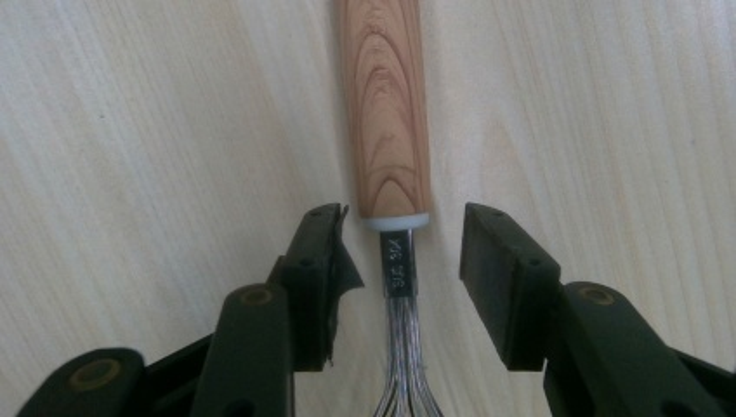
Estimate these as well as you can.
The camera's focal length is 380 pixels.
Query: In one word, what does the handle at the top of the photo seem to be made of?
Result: Wood
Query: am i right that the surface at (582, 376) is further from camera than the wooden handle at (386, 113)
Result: No.
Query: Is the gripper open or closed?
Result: The gripper is open.
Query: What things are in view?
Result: A wire utensil like a whisk, black gripper fingers, a pale wood-grain surface
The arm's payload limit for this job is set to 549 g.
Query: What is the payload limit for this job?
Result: 549 g
